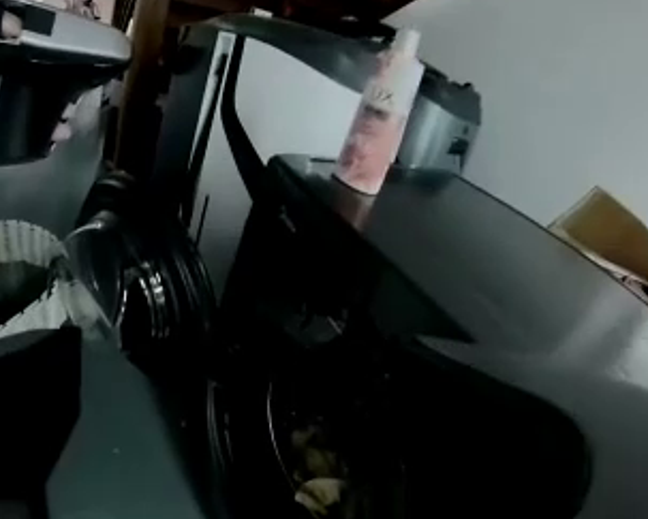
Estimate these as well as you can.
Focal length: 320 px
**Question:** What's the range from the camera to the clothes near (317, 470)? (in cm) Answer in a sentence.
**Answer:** The z-distance from the camera to the clothes near (317, 470) is 69.1 cm.

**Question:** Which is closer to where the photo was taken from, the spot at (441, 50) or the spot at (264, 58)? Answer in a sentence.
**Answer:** Between the spot at (441, 50) and the spot at (264, 58), the one that comes first in depth is the spot at (264, 58).

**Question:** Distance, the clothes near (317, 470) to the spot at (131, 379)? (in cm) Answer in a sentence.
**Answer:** From the clothes near (317, 470) to the spot at (131, 379) it is 60.5 cm.

